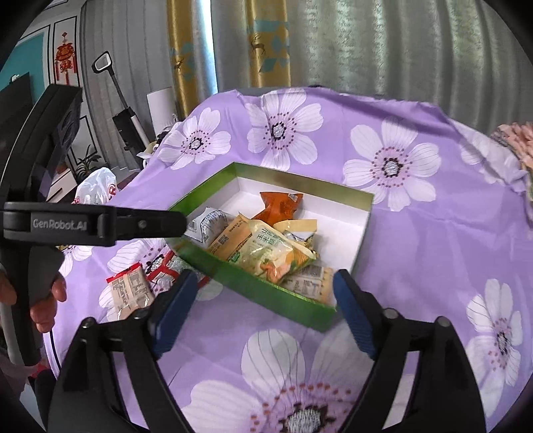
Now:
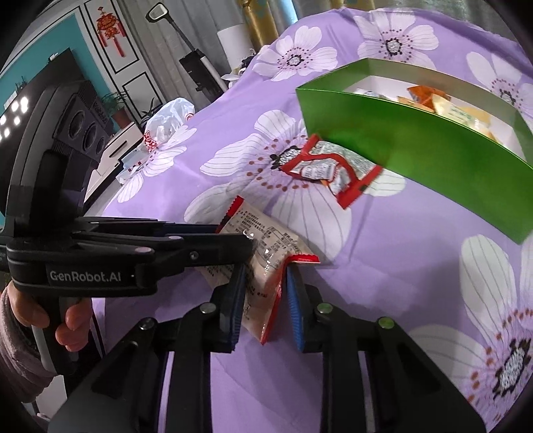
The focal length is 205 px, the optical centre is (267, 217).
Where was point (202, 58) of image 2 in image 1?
[132, 117]
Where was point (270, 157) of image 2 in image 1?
[147, 263]
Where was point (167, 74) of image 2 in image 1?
[104, 123]
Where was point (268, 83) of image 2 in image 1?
[167, 172]
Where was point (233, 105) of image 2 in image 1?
[135, 197]
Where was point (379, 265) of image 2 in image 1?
[189, 345]
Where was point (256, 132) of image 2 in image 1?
hidden
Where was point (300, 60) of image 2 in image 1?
[200, 144]
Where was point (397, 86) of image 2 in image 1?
[258, 185]
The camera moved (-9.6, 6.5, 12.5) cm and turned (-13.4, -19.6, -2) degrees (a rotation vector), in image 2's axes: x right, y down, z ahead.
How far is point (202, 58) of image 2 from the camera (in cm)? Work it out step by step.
Match in image 1: (132, 117)
Lens distortion: too large to triangulate
Estimated depth ≈ 95.6 cm
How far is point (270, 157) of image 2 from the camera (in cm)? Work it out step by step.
Match in image 1: (147, 263)
Lens distortion: too large to triangulate
Estimated depth ≈ 23.0 cm
